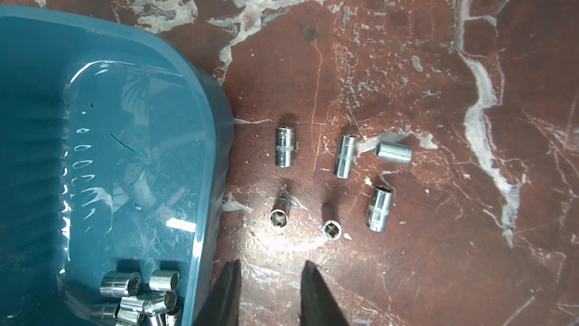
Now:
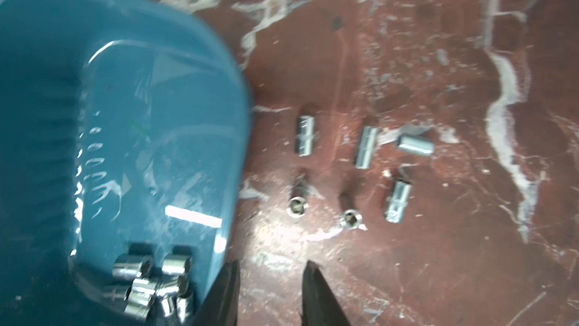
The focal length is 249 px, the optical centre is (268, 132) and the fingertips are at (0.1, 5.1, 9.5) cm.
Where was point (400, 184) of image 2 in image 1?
[382, 192]
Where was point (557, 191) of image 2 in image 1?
[539, 194]
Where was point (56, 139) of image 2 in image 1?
[41, 159]
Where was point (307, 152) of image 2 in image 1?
[287, 163]
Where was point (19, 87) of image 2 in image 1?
out of view
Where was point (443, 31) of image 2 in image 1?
[416, 37]
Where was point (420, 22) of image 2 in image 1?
[393, 30]
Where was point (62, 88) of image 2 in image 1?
[44, 109]
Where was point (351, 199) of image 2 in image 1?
[334, 209]
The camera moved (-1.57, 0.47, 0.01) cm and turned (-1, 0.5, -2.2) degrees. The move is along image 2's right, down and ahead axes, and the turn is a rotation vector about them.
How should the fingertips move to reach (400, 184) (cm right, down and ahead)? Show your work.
In image 1: (382, 192)
Lens distortion: small
Corrected for the turn = (382, 192) rotated by (1, -0.5, 2.2) degrees = (377, 191)
Disparity in x = 377 - 400 = -23 px
Pixels from centre = 377 - 268 = 109 px
Depth = (focal length * move right - pixels from centre * move ahead) / disparity = (249 * (-1.57) - 109 * 0.01) / (-23) = (-390.93 - 1.09) / (-23) = -392.02 / (-23) = 17.0 cm
Right of the camera ≈ 9.1 cm
Down from the camera ≈ 3.4 cm
Offset = (right, down, depth) - fingertips = (9.1, 3.4, 17.0) - (0.1, 5.1, 9.5) = (9.0, -1.7, 7.5) cm
Between the fingers? no
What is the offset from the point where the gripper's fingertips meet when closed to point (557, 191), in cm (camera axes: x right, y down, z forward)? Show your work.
In image 1: (539, 194)
Lens distortion: small
Corrected for the turn = (539, 194) rotated by (1, -0.5, 2.2) degrees = (531, 199)
Disparity in x = 531 - 557 = -26 px
Pixels from centre = 531 - 268 = 263 px
Depth = (focal length * move right - pixels from centre * move ahead) / disparity = (249 * (-1.57) - 263 * 0.01) / (-26) = (-390.93 - 2.63) / (-26) = -393.56 / (-26) = 15.1 cm
Right of the camera ≈ 17.6 cm
Down from the camera ≈ 3.4 cm
Offset = (right, down, depth) - fingertips = (17.6, 3.4, 15.1) - (0.1, 5.1, 9.5) = (17.5, -1.7, 5.6) cm
Between the fingers? no
